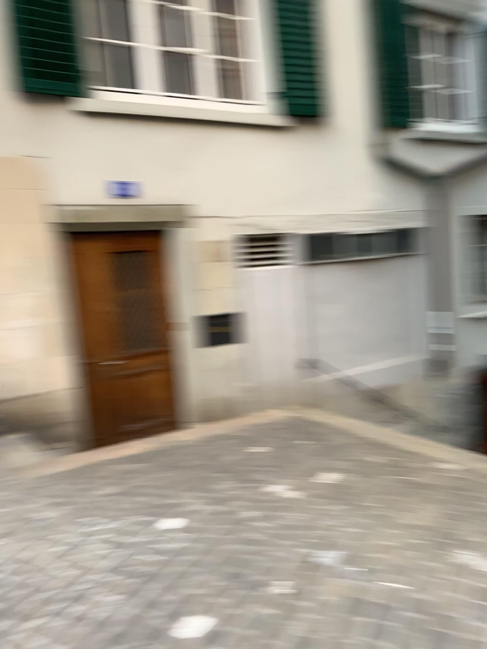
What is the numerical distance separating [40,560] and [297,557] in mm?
1162

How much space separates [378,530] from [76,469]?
2.08 meters

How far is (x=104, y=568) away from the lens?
2.37m

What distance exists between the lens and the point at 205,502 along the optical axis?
117 inches

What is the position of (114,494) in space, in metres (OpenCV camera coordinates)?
(-0.75, 1.03, 3.16)

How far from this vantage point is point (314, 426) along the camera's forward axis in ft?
14.6

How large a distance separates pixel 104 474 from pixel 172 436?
91 centimetres

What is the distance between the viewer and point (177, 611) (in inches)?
81.2

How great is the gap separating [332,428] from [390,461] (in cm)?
90

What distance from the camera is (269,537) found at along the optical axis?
254cm

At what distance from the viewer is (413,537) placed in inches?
96.9

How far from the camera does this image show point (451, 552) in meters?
2.33

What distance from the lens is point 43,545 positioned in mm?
2600

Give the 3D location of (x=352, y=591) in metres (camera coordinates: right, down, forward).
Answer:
(0.43, 1.06, 2.09)

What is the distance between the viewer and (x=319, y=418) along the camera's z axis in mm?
4727

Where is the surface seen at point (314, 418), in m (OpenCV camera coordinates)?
(0.63, 0.88, 4.74)
